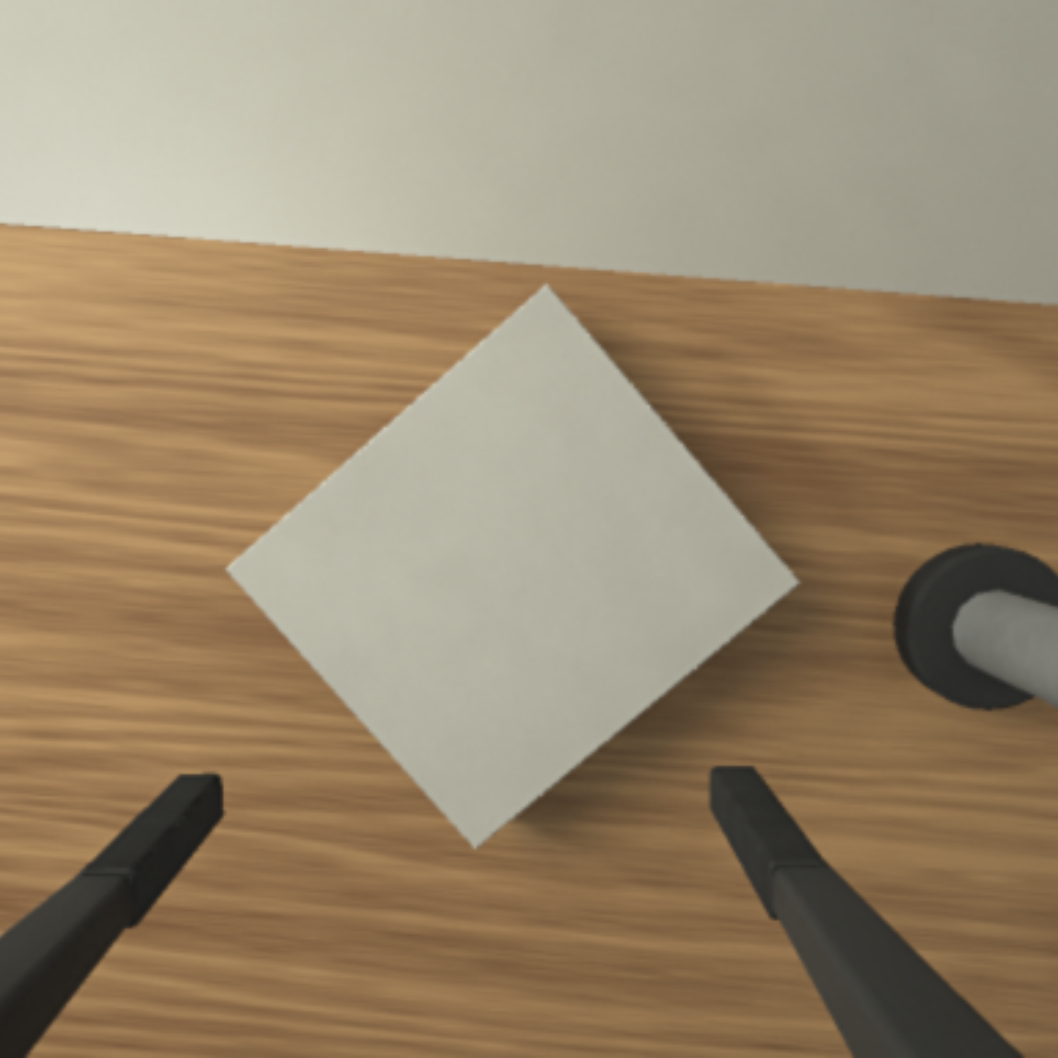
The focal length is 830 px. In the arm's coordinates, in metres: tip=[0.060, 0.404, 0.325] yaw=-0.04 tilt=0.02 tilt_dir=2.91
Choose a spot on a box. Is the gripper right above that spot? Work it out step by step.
Box: at (513, 568)
Where the gripper would land: (506, 579)
Error right in the picture ~ 0.004 m
Error up in the picture ~ 0.005 m
Picture right, in the arm's axes = (cos(yaw), sin(yaw)) = (cos(-0.04), sin(-0.04)) = (0.999, -0.040)
Picture up, in the arm's axes = (-sin(yaw), cos(yaw)) = (0.040, 0.999)
Move = error right * picture right + error up * picture up = 0.004 * (0.999, -0.040) + 0.005 * (0.040, 0.999) = (0.004, 0.005) m
Target = tip + move = (0.060, 0.404) + (0.004, 0.005) = (0.064, 0.409) m
Distance to move = sqrt(0.004**2 + 0.005**2) = 0.006 m
Lined up (within 0.02 m)? 0.006 < 0.02, so yes
